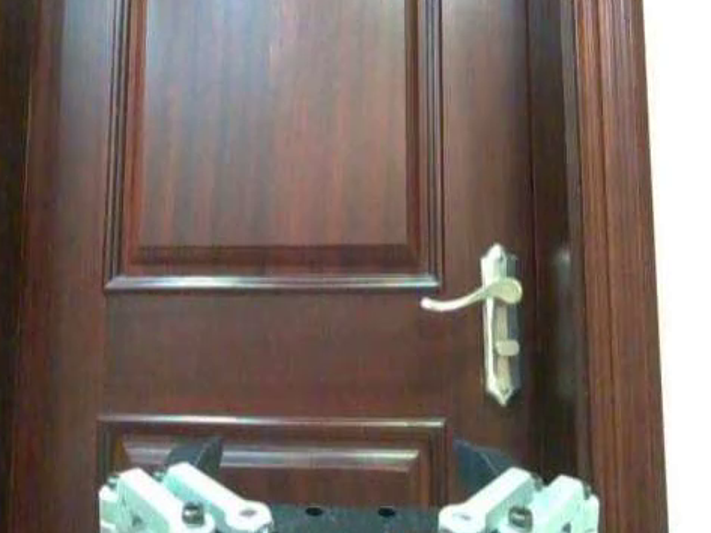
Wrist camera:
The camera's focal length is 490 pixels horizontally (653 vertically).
* **the silver handle at (x=489, y=299) z-depth:** 60.6 centimeters
* **front-most of point (x=677, y=239), point (x=528, y=320):** Point (x=677, y=239)
* **point (x=24, y=380) distance from lens:** 59.9 centimeters
* **estimated depth of point (x=33, y=496):** 58.3 centimeters
